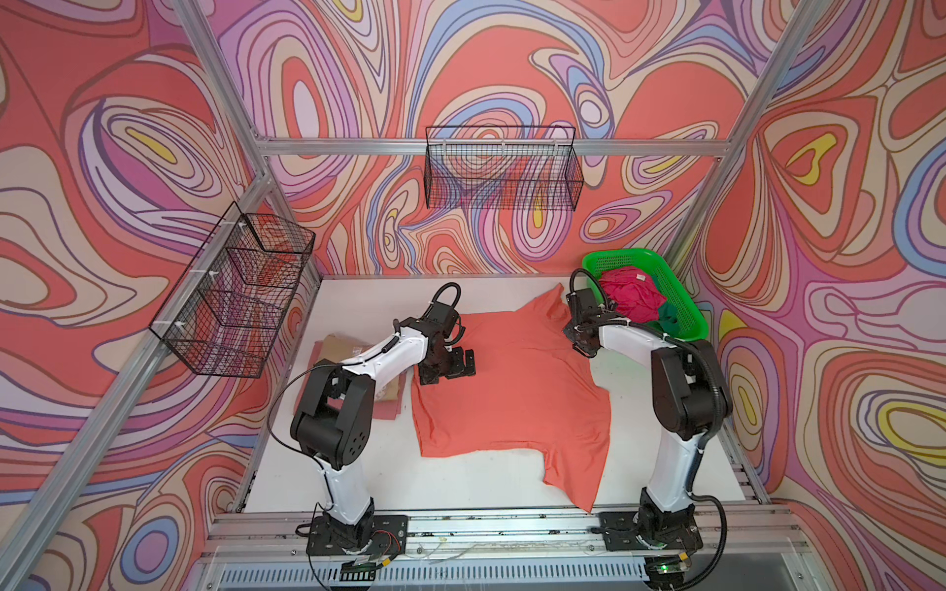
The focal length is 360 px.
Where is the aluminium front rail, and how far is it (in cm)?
(726, 531), 70.6 cm
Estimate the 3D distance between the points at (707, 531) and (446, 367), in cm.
65.6
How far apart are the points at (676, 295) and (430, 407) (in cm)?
79.8
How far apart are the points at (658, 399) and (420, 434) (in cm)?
55.2
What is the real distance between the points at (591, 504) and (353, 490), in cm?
50.8
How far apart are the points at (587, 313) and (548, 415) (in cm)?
28.7
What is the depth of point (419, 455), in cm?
85.0
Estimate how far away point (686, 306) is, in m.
1.055
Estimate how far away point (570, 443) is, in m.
0.868
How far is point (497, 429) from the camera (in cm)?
88.5
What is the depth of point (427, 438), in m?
0.878
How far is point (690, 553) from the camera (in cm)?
71.6
